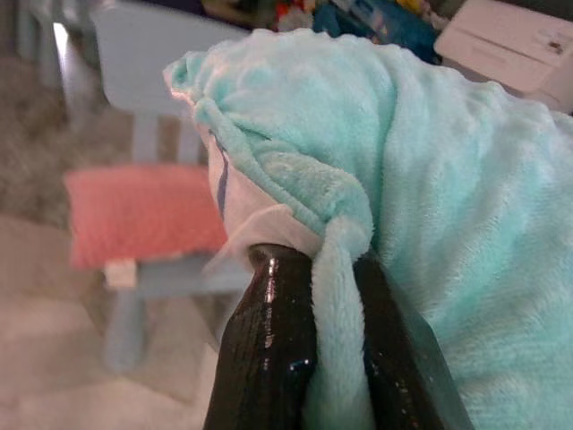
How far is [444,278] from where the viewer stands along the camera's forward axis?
3.49 inches

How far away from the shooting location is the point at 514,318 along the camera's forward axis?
0.269ft

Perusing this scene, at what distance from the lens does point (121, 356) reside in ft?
2.770

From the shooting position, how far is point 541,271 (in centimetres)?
8.9

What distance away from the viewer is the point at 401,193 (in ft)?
0.340

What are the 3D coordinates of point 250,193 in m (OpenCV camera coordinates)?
(-0.010, -0.006, 0.091)

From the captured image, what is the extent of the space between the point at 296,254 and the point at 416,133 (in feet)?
0.219

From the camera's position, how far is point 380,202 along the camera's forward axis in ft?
0.349

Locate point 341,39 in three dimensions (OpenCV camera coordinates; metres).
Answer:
(0.020, -0.070, 0.144)

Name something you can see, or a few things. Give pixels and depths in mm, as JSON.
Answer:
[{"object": "pink cushion", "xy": [144, 215], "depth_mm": 685}, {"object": "fabric", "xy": [341, 269], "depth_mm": 65}]

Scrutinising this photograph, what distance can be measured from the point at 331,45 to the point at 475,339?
0.370 feet

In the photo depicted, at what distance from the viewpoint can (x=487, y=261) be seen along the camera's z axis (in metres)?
0.092

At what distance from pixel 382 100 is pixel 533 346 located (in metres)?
0.083

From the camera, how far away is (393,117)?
0.118 meters

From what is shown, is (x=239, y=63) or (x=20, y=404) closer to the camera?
(x=239, y=63)

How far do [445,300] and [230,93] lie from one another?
89mm

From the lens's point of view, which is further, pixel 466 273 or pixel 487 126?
pixel 487 126

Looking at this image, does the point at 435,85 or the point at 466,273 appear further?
the point at 435,85
